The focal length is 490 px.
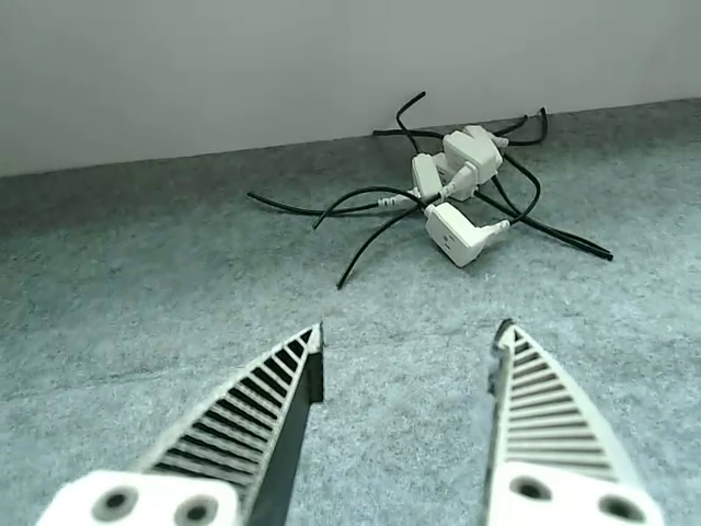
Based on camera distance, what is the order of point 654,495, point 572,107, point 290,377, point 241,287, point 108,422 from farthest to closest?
point 572,107
point 241,287
point 108,422
point 654,495
point 290,377

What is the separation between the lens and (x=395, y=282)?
1.320ft

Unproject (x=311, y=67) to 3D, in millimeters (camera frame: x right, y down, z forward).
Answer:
(-41, -203, 516)

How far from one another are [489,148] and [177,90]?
317 millimetres

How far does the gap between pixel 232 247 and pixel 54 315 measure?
0.486 ft

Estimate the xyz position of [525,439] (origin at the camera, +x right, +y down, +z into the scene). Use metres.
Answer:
(0.030, 0.031, 0.087)

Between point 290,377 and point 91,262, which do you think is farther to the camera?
point 91,262

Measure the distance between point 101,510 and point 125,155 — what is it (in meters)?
0.545

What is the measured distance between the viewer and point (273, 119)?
0.547 meters

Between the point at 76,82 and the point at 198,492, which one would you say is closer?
the point at 198,492

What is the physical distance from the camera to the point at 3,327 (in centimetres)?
38.2

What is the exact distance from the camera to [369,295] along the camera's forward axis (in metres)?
0.392

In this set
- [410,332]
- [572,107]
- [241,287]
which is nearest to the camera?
[410,332]

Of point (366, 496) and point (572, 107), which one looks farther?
point (572, 107)

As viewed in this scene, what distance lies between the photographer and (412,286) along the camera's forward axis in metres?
0.397

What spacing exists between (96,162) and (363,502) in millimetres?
465

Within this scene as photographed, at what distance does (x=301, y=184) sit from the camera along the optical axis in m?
0.512

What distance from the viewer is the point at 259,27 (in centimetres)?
48.2

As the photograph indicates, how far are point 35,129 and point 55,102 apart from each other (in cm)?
4.0

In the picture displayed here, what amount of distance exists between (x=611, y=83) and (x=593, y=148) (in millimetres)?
110

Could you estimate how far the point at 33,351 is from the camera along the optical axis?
363 mm

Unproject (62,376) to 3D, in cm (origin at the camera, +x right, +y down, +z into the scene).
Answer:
(-20.0, 7.9, 34.5)

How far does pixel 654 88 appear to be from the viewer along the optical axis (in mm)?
598
